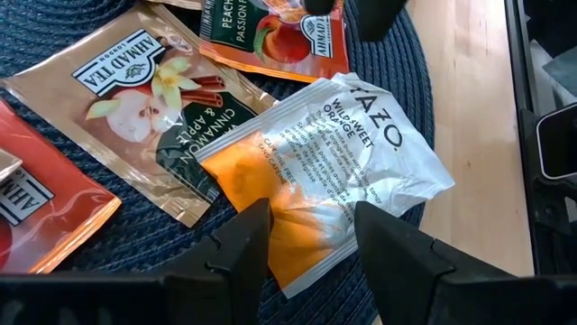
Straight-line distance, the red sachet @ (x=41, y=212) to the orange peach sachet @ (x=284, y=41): 11 centimeters.
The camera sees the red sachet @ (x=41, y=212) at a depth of 8 centimeters.
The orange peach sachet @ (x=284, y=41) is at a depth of 13 centimeters.
